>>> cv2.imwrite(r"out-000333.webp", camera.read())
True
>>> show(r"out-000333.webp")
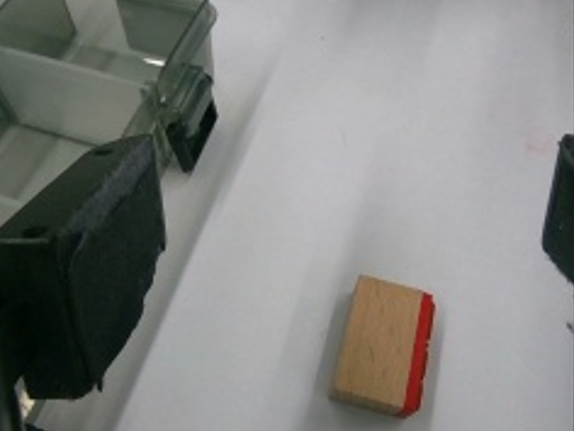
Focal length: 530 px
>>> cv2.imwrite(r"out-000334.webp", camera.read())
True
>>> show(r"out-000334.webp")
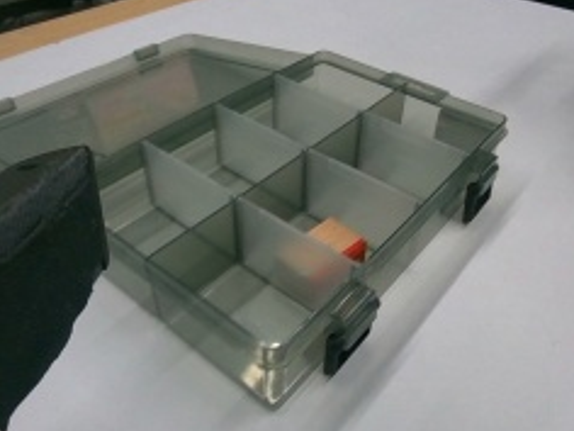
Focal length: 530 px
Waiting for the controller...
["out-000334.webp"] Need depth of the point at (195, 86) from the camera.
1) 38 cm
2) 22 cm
1) 38 cm
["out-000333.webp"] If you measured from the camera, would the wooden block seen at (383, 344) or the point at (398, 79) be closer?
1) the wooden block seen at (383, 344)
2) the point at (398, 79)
1) the wooden block seen at (383, 344)
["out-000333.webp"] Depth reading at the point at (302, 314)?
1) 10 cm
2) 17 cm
2) 17 cm
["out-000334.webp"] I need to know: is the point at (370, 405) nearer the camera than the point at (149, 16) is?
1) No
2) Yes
2) Yes
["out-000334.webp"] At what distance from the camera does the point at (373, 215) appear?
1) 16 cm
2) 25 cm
2) 25 cm
